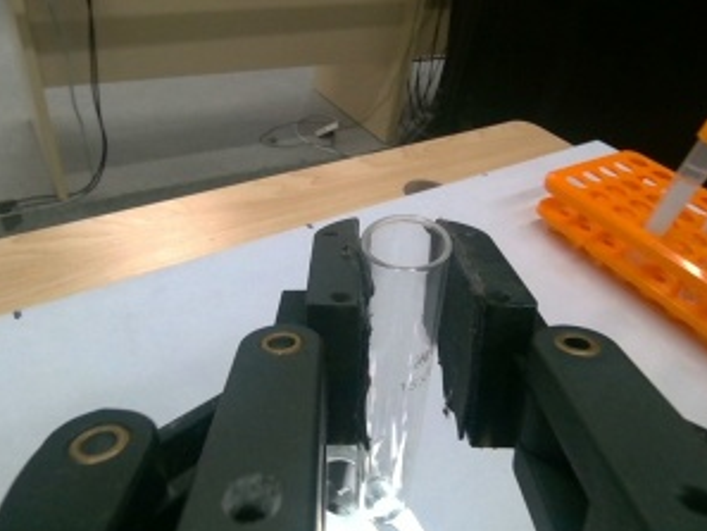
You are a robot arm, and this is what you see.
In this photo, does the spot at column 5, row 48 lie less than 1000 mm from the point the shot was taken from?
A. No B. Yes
A. No
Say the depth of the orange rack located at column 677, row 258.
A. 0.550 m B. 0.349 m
B. 0.349 m
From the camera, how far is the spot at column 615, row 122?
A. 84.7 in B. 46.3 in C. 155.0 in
B. 46.3 in
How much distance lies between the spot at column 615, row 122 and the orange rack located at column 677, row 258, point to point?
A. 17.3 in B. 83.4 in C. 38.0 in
C. 38.0 in
